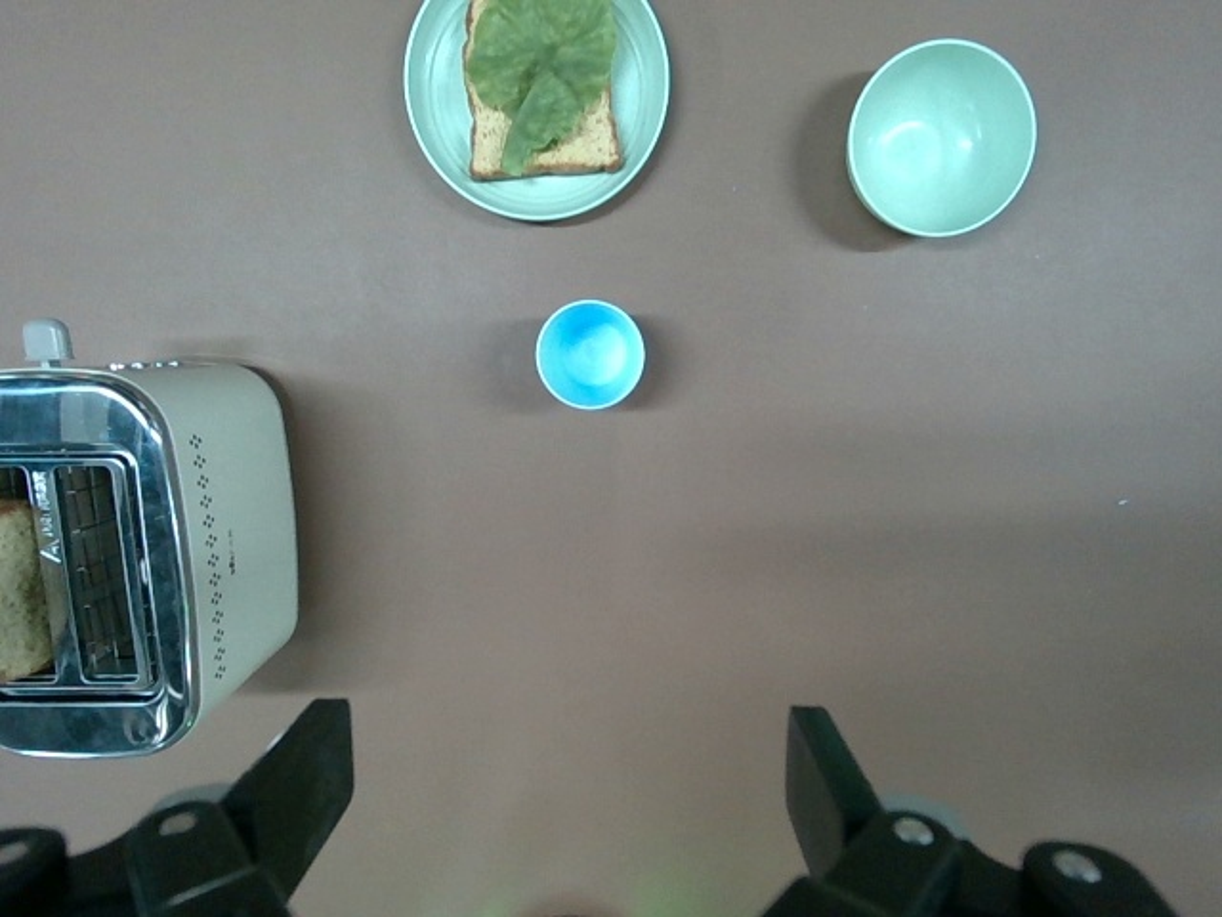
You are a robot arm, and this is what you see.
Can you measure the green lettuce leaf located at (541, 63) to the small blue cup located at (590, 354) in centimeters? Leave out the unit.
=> 21.6
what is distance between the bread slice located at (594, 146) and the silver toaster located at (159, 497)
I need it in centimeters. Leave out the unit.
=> 38.5
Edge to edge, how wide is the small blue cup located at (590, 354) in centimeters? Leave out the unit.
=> 8.1
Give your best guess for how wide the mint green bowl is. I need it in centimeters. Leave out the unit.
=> 13.3
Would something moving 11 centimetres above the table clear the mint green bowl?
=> Yes
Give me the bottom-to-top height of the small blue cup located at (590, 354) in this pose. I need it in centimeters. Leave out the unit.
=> 4.2
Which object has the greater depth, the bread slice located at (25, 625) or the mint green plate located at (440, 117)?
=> mint green plate
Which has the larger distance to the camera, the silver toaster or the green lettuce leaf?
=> green lettuce leaf
